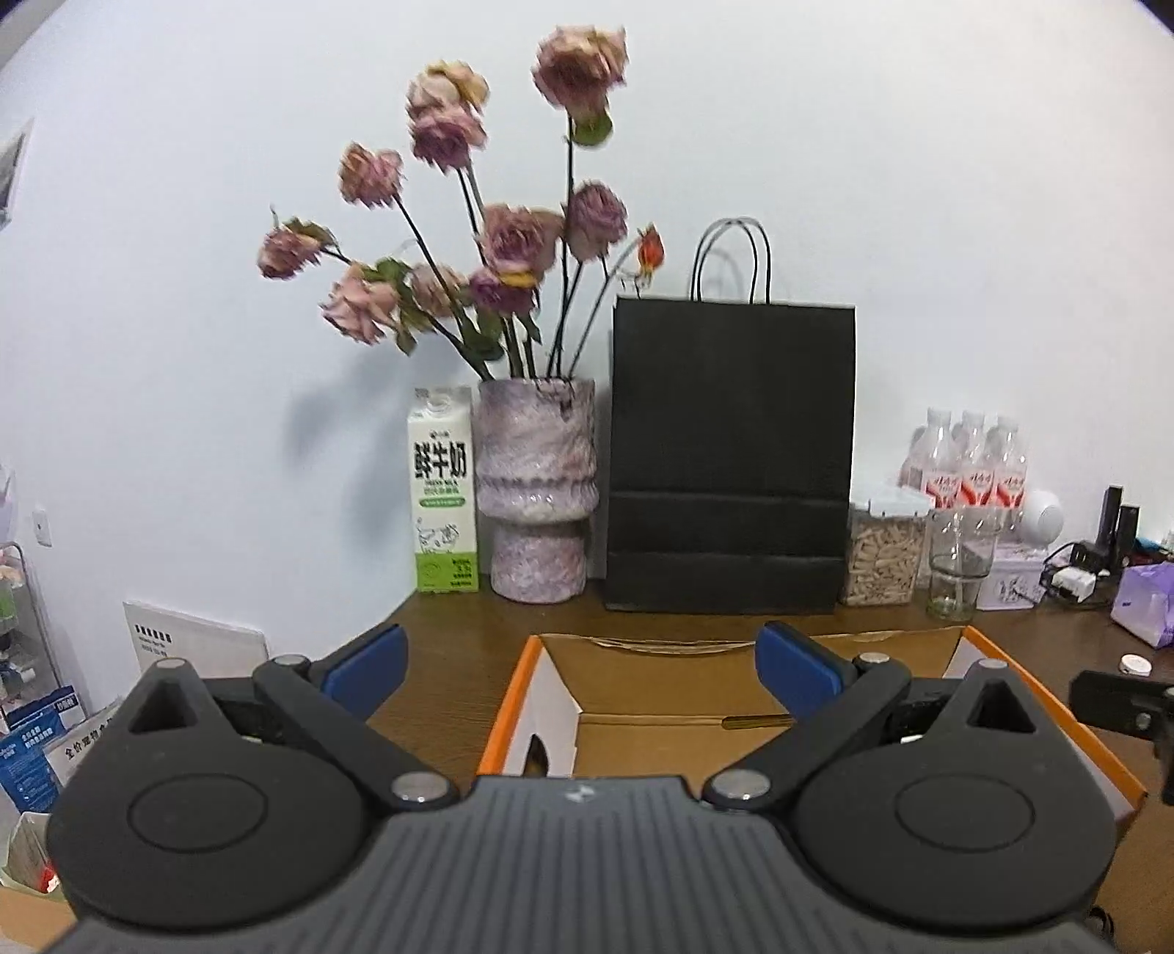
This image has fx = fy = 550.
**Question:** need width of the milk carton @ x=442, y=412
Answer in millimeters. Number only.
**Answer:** 71

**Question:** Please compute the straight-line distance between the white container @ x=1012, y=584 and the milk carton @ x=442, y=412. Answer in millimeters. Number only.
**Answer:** 704

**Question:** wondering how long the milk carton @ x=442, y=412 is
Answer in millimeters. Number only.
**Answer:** 234

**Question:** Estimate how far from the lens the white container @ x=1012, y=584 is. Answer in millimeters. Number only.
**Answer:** 500

